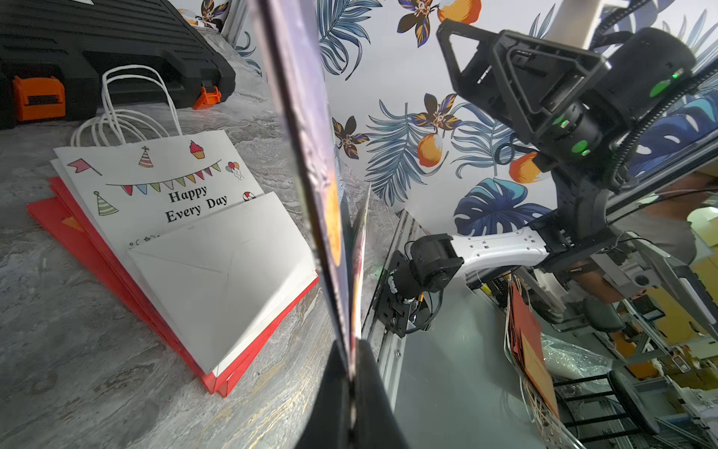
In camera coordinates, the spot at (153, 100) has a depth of 0.392 metres.
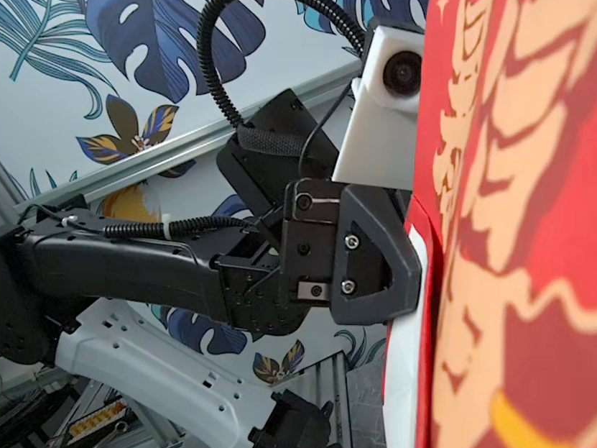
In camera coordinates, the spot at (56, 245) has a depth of 0.444 metres.
